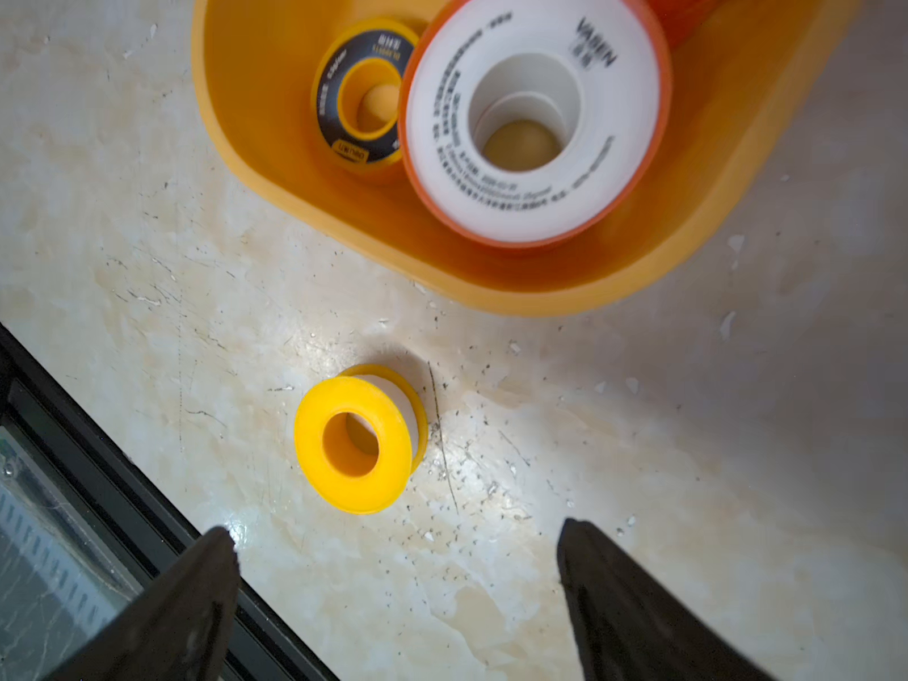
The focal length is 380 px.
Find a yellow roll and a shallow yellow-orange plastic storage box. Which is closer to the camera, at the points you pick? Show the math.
Yellow roll: pixel (357, 478), depth ≈ 16.8 cm
Shallow yellow-orange plastic storage box: pixel (747, 67), depth ≈ 9.2 cm
Comparison: 9.2 < 16.8
Closer to the camera: shallow yellow-orange plastic storage box
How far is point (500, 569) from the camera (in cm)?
17.7
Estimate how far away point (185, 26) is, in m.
0.207
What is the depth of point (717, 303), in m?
0.142
